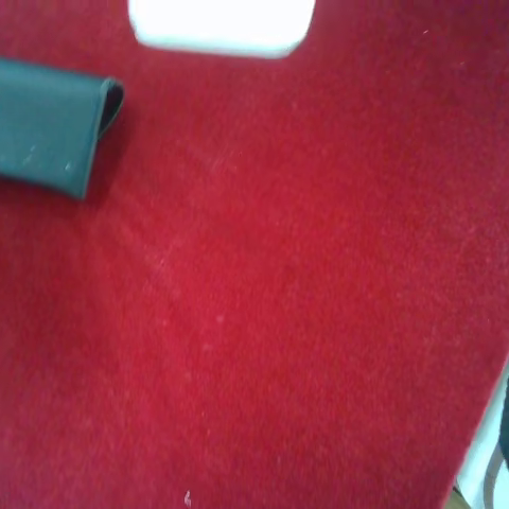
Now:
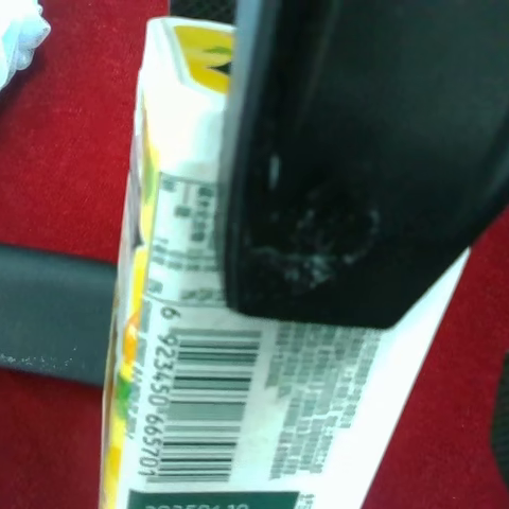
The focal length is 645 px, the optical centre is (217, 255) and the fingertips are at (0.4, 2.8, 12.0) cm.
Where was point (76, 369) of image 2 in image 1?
[33, 168]
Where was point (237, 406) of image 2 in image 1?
out of view
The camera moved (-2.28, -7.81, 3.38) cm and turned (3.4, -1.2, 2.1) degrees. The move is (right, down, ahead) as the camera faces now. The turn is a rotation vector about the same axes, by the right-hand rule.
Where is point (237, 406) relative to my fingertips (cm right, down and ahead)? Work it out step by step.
Match in image 1: out of view, so can't triangulate
Depth by eye ≈ 11.7 cm
Right of the camera = (x - centre x) × depth / focal length = (237 - 217) × 11.7 / 645 = 0.4 cm
Down from the camera = (y - centre y) × depth / focal length = (406 - 255) × 11.7 / 645 = 2.7 cm
Offset = (right, down, depth) - fingertips = (0.4, 2.7, 11.7) - (0.4, 2.8, 12.0) = (0.0, -0.1, -0.3) cm
Between the fingers? yes
